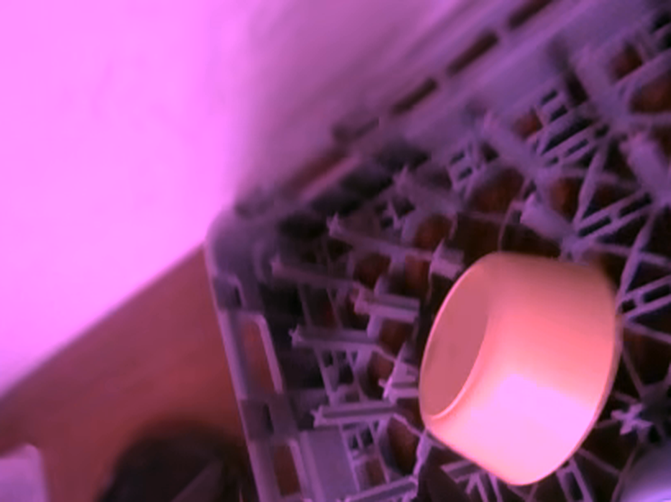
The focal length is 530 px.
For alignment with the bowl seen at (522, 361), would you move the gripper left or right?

right

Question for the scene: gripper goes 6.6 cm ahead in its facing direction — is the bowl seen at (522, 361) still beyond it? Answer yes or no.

yes

